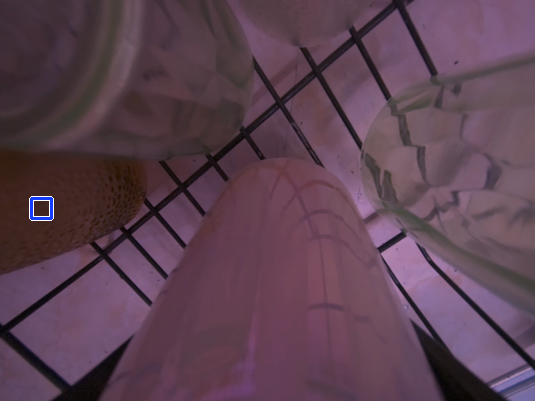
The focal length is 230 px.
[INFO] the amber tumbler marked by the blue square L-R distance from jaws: 9.0 centimeters to the left
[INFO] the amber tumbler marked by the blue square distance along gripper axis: 1.5 centimeters
